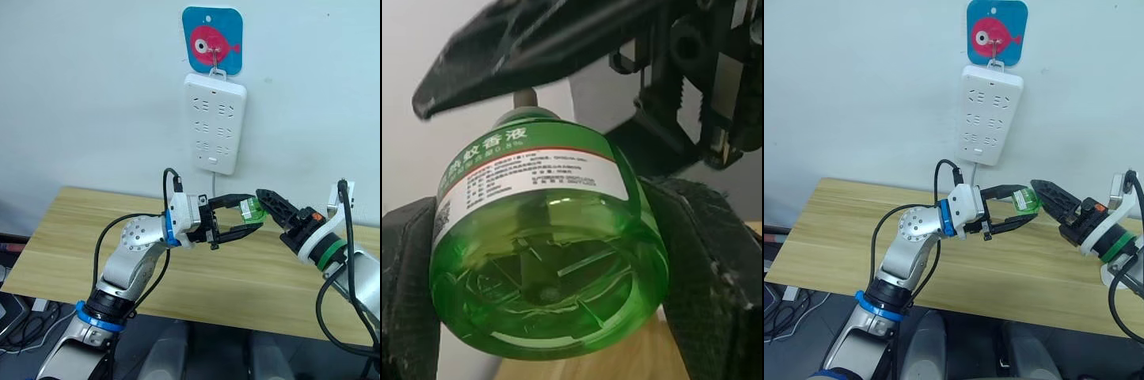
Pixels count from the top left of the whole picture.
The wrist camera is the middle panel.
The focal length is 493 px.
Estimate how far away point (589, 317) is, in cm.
8.8
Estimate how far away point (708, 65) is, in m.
0.114
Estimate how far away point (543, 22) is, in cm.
8.7
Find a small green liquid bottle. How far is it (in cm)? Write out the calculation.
Position in the image: (540, 255)
Edges: (433, 233), (660, 233)
Size in pixels = 660 − 433 = 227 px
Physical size ≈ 3.7 cm
Distance from the camera = focal length × physical size / size in pixels = 493 × 3.7 / 227 = 8.0 cm
